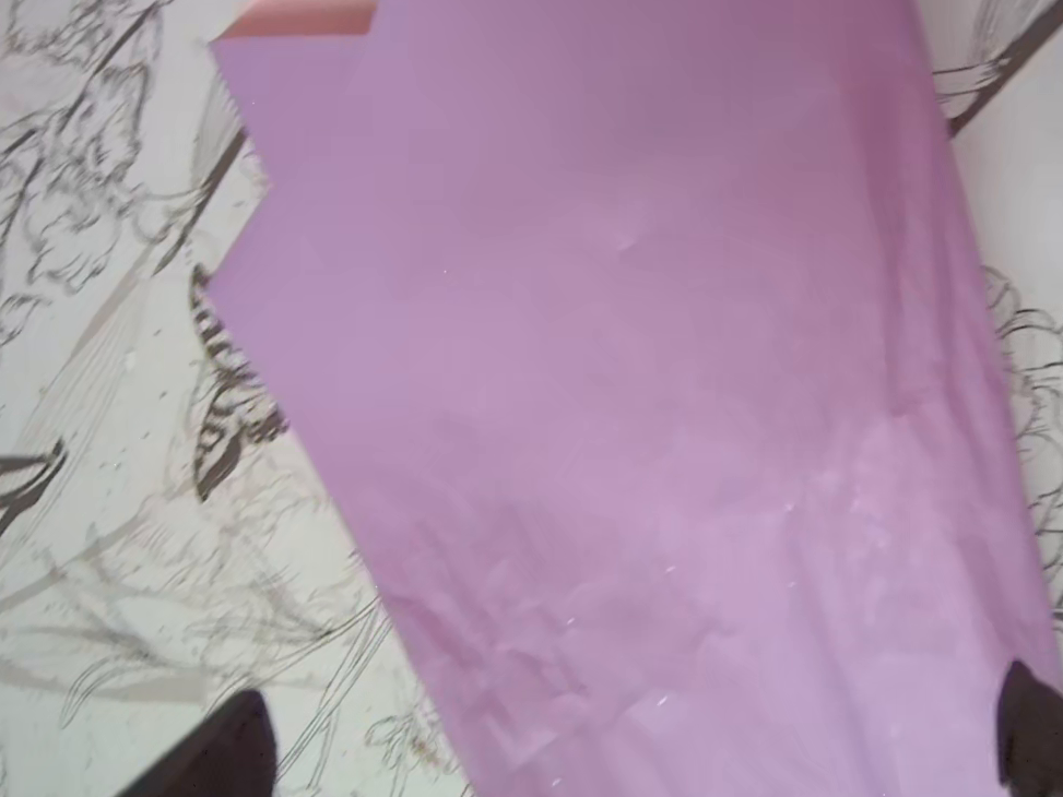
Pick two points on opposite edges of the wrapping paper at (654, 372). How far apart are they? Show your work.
Physical size ≈ 23.3 cm
Edge pixels: (310, 458), (983, 290)
Size in pixels = √((983 − 310)² + (458 − 290)²) = 694 px
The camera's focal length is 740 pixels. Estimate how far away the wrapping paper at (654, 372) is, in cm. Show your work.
Distance = focal length × physical size / size in pixels = 740 × 23.3 / 694 = 24.8 cm
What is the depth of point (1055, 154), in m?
0.224
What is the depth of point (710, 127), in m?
0.212
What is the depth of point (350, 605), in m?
0.286
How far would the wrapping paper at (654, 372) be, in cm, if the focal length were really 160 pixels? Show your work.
Distance = focal length × physical size / size in pixels = 160 × 23.3 / 694 = 5.4 cm
